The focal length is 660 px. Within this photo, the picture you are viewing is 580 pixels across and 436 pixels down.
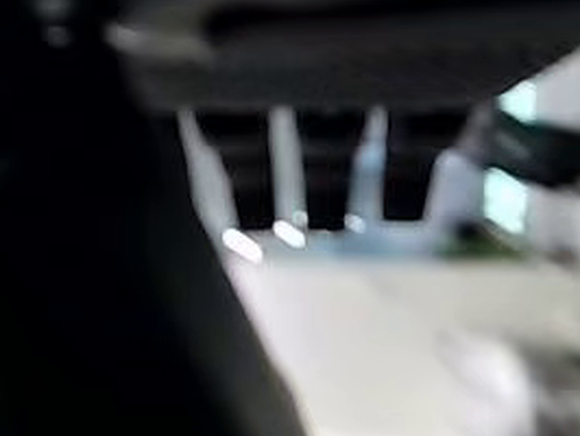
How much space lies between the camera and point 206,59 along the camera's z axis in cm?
6.5

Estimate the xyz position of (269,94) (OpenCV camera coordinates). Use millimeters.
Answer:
(-2, -14, 78)

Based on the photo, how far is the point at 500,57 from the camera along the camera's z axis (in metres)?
0.066

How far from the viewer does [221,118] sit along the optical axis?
0.137 meters

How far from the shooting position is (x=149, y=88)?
71 mm

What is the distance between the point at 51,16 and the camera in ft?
0.170

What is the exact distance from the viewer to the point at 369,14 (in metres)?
0.055

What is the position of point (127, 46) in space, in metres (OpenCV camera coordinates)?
(-0.014, -0.014, 0.057)

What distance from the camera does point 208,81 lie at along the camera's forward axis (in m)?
0.071

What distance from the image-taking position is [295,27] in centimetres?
5.7

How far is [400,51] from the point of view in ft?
0.209

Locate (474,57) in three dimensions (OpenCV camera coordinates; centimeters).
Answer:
(1.9, -1.6, 6.6)
